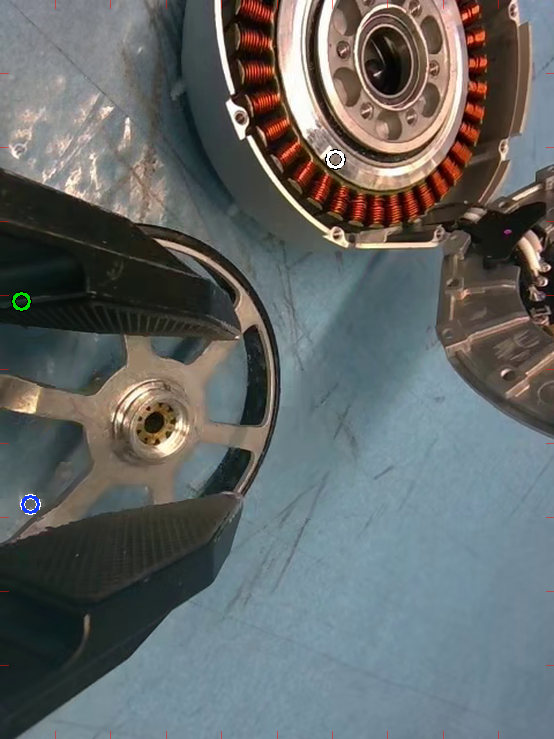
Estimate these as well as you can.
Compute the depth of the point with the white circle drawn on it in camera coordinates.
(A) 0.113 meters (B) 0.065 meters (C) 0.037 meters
(A)
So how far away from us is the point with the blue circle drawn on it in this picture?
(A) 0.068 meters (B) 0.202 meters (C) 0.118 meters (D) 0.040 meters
(C)
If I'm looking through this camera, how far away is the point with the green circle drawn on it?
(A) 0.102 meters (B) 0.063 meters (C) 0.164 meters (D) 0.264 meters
(B)
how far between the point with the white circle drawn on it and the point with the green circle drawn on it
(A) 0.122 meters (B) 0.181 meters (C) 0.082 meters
(C)
